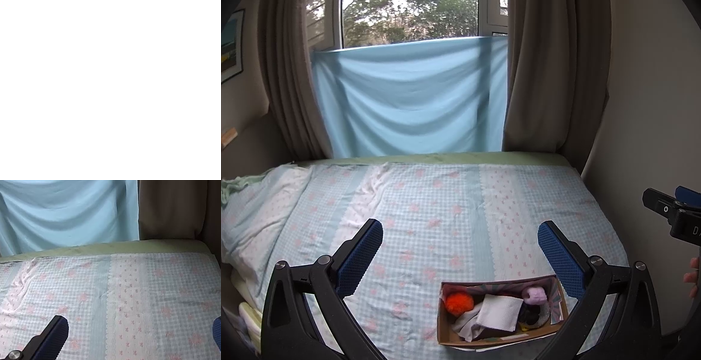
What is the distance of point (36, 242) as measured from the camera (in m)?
1.286

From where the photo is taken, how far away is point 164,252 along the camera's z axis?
865 mm

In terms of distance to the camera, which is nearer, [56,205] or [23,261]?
[23,261]

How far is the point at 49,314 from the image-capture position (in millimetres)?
700

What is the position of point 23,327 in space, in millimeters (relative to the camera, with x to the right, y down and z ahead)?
(-398, 249, 668)

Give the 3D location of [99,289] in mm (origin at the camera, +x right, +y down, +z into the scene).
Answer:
(-49, 87, 758)

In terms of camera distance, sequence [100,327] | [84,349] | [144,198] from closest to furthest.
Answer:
1. [84,349]
2. [100,327]
3. [144,198]

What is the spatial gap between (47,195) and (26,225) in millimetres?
316

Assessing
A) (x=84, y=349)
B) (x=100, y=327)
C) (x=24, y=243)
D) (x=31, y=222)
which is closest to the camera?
(x=84, y=349)

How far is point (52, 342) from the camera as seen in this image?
95mm

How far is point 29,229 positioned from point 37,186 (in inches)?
13.88

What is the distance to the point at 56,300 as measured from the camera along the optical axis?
0.753 m

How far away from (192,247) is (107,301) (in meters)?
0.549

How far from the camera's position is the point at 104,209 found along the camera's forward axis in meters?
1.092

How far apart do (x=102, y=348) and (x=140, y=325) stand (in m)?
0.165

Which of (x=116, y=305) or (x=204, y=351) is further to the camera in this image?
(x=116, y=305)

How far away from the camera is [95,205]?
1.074 metres

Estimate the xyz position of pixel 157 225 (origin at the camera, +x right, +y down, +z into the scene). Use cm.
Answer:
(25.9, -24.7, 91.7)

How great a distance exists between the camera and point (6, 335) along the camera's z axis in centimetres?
64.0

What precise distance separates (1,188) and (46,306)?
3.114 ft

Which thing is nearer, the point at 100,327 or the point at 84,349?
the point at 84,349

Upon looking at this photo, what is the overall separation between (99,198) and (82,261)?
1.433 feet

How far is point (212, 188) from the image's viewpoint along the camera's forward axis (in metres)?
0.691
